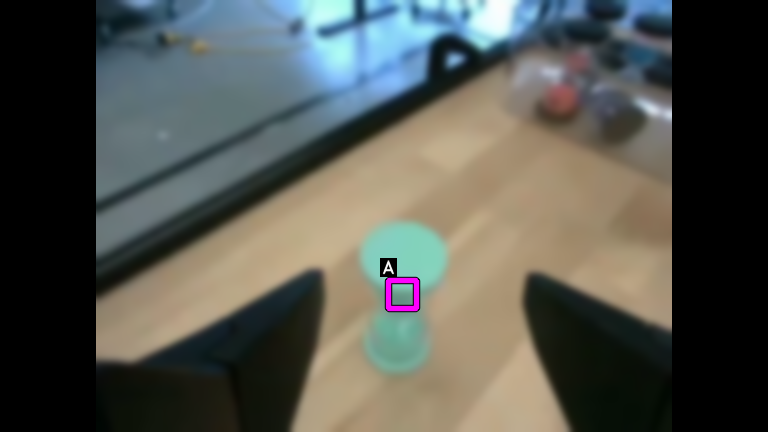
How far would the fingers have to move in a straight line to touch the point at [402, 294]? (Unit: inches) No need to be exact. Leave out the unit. 3
